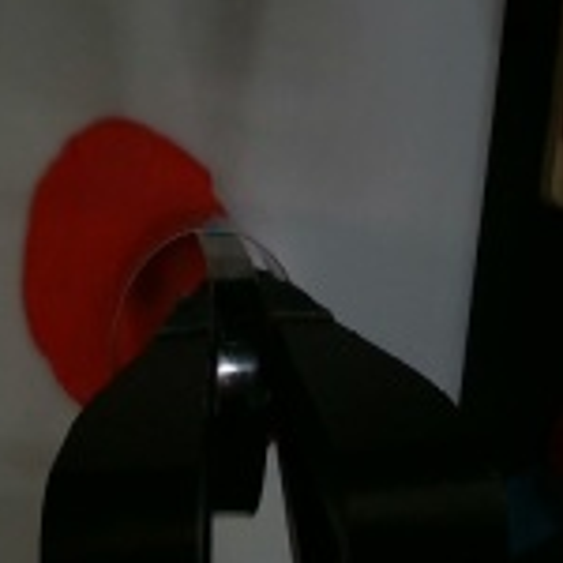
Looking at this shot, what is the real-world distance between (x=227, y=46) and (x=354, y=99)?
0.05m

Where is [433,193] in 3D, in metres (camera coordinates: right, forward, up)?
(0.058, 0.236, 0.026)

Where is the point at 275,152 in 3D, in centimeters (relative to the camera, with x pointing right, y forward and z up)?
(-0.2, 21.9, 3.6)

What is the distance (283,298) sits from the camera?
0.13m

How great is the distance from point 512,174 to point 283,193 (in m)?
0.09

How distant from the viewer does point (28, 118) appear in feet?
0.64

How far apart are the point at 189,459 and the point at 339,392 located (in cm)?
2.6

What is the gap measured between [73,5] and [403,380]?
0.525 ft

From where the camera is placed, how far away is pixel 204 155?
0.21m

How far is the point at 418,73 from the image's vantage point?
0.755ft

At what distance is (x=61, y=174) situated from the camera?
197mm

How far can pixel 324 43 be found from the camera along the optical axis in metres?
0.22

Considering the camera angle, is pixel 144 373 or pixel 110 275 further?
pixel 110 275

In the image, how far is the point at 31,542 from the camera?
210 millimetres

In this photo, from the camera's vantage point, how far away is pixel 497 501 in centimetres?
7.6

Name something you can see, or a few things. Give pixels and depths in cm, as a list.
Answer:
- dough (95, 245): 20.1 cm

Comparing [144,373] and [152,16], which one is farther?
[152,16]
